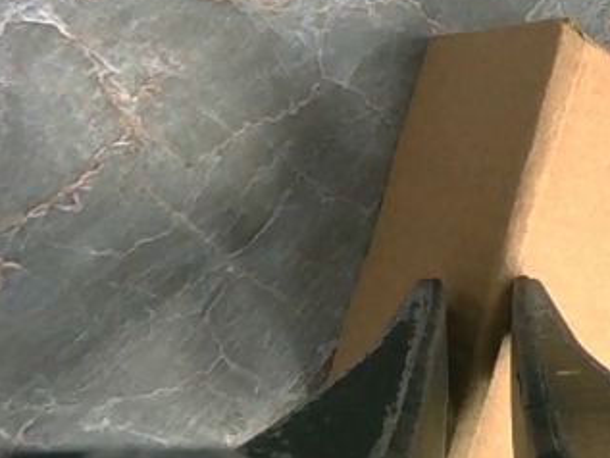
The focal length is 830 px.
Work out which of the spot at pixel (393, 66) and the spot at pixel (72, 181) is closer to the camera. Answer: spot at pixel (72, 181)
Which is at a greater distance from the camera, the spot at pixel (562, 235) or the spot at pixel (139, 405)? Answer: spot at pixel (139, 405)
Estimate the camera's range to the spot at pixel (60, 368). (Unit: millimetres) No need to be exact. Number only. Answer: 157
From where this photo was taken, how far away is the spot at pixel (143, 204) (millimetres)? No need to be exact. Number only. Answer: 158
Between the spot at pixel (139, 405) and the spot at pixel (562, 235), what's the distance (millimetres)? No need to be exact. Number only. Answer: 84
